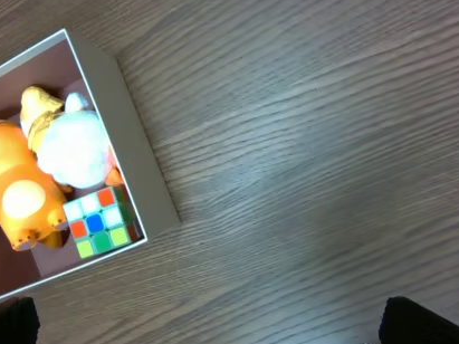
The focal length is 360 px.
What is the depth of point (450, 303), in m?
0.327
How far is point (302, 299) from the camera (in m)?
0.358
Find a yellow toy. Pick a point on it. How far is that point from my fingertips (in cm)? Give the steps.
Where the fingertips would meet: at (202, 318), depth: about 9.5 cm
Yellow toy: at (24, 193), depth: about 35.6 cm
Ahead = object depth - fingertip depth = 35.6 - 9.5 = 26.1 cm
Right of the fingertips: about -17.6 cm
Down from the fingertips: about -2.6 cm
Total distance = sqrt(ahead^2 + right^2 + down^2) = sqrt(26.1^2 + (-17.6)^2 + (-2.6)^2) = 31.6 cm
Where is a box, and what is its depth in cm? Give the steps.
Pixel: (64, 65)
Edges: (0, 66), (79, 268)
Size in pixels = sqrt((79 - 0)^2 + (268 - 66)^2) = 217 px
True size: about 22.5 cm
Distance from the camera = focal length * true size / size in pixels = 360 * 22.5 / 217 = 37.3 cm
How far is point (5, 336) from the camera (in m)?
0.082
